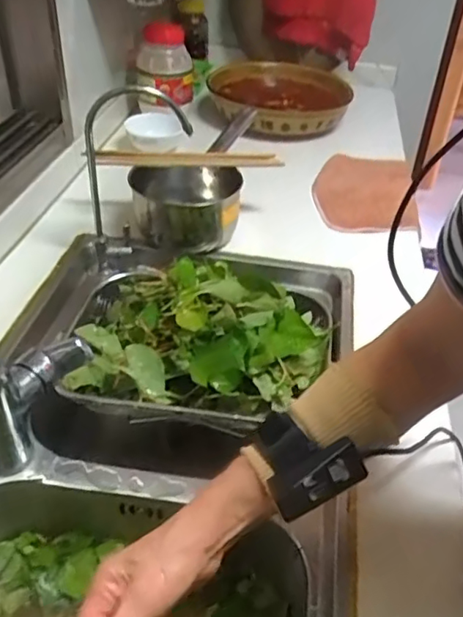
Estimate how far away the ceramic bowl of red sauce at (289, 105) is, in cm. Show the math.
Edge pixels: (207, 79), (349, 105)
Actual size ≈ 31.8 cm
Size in pixels = √((349 - 207)² + (105 - 79)²) = 144 px
Focal length ≈ 570 px
Distance from the camera = focal length · actual size / size in pixels = 570 · 31.8 / 144 = 125.9 cm
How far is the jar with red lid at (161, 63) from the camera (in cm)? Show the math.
Edge pixels: (176, 23), (176, 103)
Actual size ≈ 15.9 cm
Size in pixels = 103 - 23 = 80 px
Distance from the camera = focal length · actual size / size in pixels = 570 · 15.9 / 80 = 113.3 cm
